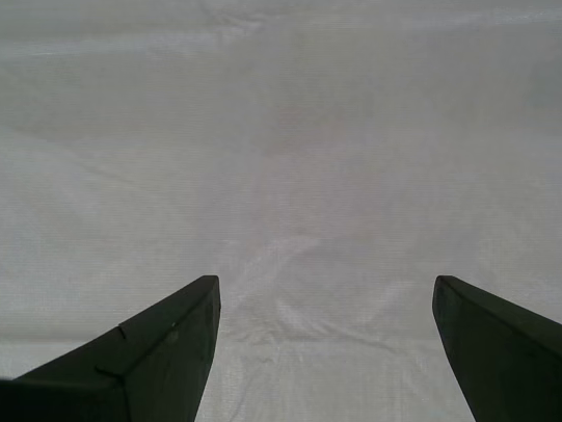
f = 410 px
How far off is point x=22, y=360 from whoever took this picture (centimeters)? No need to be exact. Just the number.
22

the camera and point x=417, y=150 more than 10 cm apart? Answer yes or no.
Yes

how far away is point x=90, y=56 from point x=22, y=360
Give it in centimeters. No need to be exact. Just the number.
17

What's farther from the viewpoint: point x=90, y=56 or point x=533, y=253?
point x=90, y=56

what is distance of point x=205, y=325 to the camera
Give it in centimeters. No need to be exact. Just the number.
9

